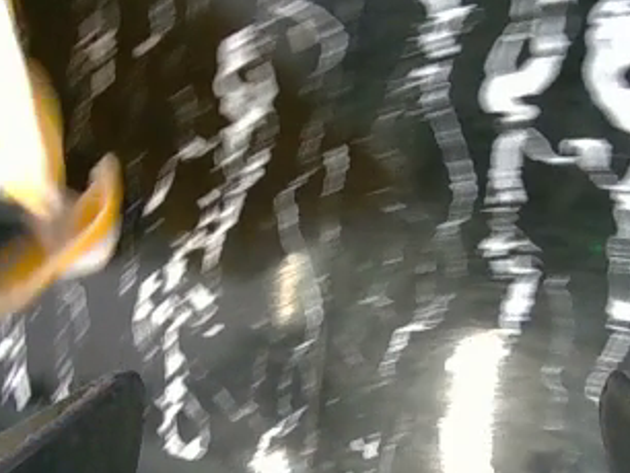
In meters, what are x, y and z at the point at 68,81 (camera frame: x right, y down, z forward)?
(-0.126, -0.080, 0.433)

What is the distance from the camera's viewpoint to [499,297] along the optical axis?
30.6 centimetres

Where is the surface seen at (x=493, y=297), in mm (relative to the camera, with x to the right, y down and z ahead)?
(69, 24, 307)

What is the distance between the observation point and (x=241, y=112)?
371mm

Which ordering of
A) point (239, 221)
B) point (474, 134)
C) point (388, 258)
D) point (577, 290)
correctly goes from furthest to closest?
1. point (239, 221)
2. point (388, 258)
3. point (474, 134)
4. point (577, 290)

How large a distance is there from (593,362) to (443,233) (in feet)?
0.252

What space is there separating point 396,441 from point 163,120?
188 mm

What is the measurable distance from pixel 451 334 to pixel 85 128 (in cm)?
22.4

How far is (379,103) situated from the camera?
333 millimetres

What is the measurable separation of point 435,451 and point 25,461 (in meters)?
0.243

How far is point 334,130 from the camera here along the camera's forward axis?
34.5 cm

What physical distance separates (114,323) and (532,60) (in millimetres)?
246

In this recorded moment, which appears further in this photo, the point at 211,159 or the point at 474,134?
the point at 211,159

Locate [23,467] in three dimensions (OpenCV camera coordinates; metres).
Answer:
(-0.037, 0.029, 0.102)

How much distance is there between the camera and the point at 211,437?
0.387 m

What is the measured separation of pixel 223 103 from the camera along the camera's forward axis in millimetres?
377

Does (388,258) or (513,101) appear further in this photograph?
(388,258)

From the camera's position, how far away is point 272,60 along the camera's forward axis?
1.187 feet

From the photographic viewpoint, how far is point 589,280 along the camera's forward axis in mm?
287

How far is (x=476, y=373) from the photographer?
12.28 inches

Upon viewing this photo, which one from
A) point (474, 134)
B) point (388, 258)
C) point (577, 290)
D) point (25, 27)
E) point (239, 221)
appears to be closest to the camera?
point (577, 290)

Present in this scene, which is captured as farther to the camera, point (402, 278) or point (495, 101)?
point (402, 278)

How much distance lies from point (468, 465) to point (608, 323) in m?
0.081
